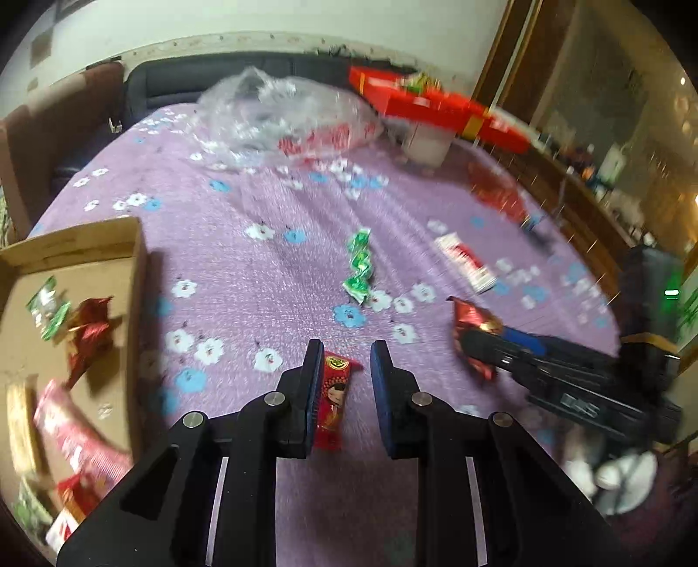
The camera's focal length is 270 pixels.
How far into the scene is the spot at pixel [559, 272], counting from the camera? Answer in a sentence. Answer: The spot at pixel [559, 272] appears at a camera distance of 33.8 centimetres.
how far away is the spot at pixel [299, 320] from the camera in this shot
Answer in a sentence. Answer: Measured from the camera, the spot at pixel [299, 320] is 19.3 centimetres away.
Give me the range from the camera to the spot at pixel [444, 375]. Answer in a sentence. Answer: The estimated depth of the spot at pixel [444, 375] from the camera is 18.9 centimetres.
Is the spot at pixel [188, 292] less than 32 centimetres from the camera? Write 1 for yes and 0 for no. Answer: 1
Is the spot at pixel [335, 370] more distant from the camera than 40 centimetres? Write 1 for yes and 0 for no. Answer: 0
